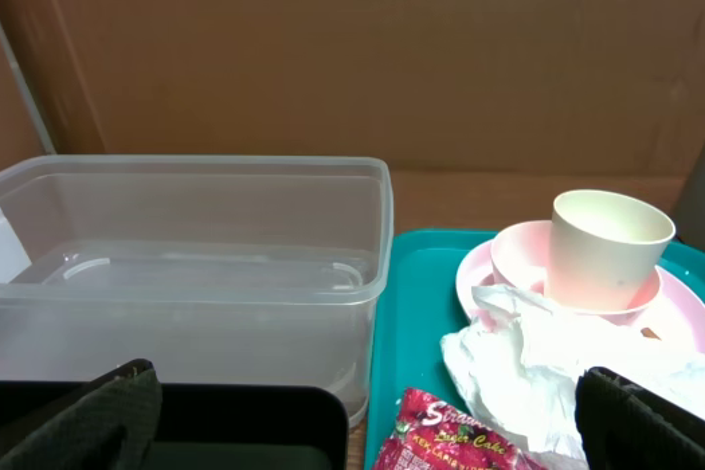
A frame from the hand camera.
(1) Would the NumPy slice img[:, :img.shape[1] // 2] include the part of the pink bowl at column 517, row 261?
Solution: no
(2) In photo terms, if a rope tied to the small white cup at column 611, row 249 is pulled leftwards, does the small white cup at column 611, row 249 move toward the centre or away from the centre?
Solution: toward the centre
